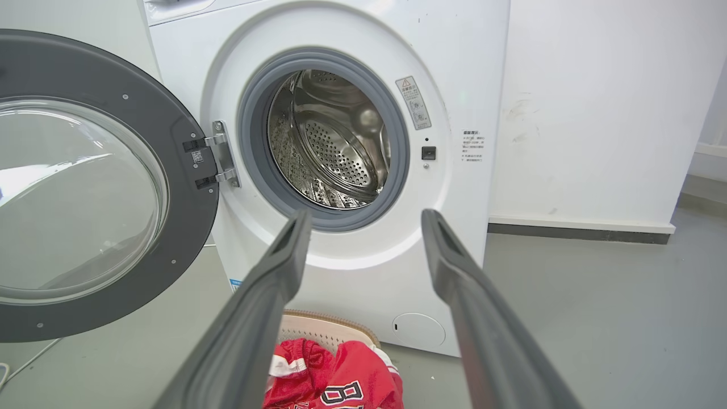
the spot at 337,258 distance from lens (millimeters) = 599
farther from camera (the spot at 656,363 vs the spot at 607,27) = spot at 607,27
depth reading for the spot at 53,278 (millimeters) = 409
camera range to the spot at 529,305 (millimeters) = 755
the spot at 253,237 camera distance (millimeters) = 635
